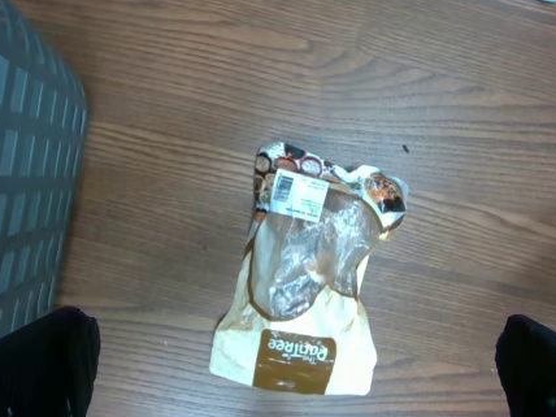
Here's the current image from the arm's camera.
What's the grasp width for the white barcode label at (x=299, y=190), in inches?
1.8 inches.
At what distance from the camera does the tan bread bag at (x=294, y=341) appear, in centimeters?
37.4 centimeters.
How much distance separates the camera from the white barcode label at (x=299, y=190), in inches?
15.0 inches.
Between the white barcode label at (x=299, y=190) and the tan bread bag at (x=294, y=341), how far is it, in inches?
5.3 inches.
